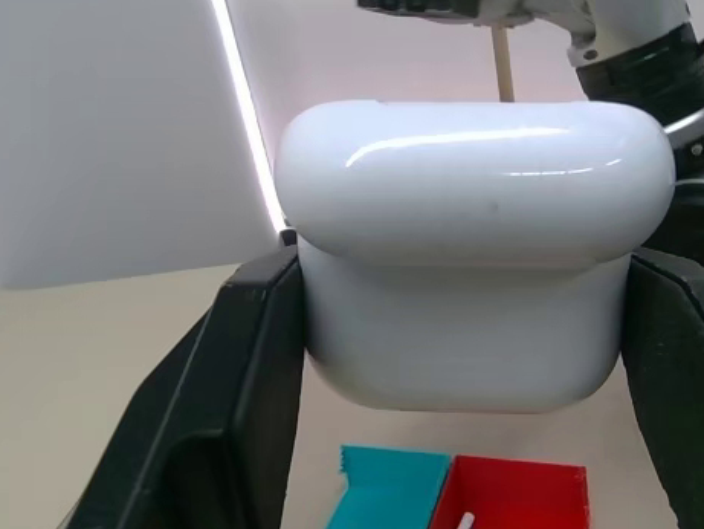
What's the depth of the spot at <620, 45> in this frame? Close to 10.7 inches.
Who is nearer to the camera, the spot at <107, 477> or the spot at <651, 57>? The spot at <107, 477> is the nearer one.
So how far away from us is the spot at <399, 321> in this picture? The depth is 3.6 inches.
